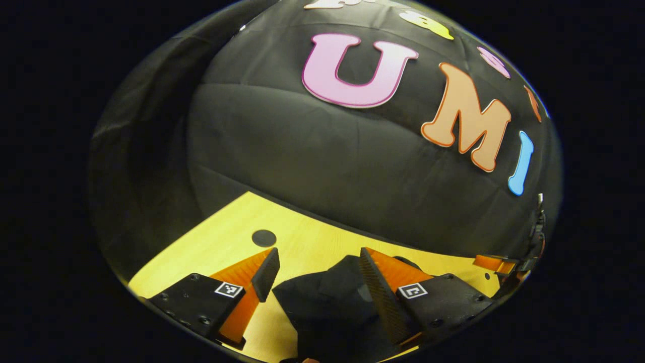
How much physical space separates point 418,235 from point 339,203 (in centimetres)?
31.6

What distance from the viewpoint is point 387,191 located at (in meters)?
0.421

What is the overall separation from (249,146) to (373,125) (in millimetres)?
333

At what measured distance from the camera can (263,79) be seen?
301mm

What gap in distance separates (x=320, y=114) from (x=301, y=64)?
161mm

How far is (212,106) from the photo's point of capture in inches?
13.78

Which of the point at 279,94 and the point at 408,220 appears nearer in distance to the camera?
the point at 279,94

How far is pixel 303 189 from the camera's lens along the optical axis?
1.482 feet

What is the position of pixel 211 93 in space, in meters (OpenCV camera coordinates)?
(-0.341, -0.313, 0.323)

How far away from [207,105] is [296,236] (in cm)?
51.5

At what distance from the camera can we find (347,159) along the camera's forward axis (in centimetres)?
39.2

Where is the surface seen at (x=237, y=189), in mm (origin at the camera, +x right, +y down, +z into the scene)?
(-293, 26, 492)

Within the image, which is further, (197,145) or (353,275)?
(197,145)

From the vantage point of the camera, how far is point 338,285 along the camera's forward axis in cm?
23.9

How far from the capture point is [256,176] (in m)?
0.451

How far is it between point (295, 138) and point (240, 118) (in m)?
0.178

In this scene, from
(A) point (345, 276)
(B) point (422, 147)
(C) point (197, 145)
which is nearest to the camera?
(A) point (345, 276)

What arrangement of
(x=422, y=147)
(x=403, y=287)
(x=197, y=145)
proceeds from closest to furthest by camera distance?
(x=403, y=287)
(x=422, y=147)
(x=197, y=145)

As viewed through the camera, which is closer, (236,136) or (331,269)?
(331,269)

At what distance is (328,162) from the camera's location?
40.3 cm

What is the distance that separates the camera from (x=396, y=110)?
0.298 m

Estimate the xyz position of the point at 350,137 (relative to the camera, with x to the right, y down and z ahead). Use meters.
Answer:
(0.066, -0.122, 0.358)

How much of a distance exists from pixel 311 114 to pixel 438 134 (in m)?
0.324
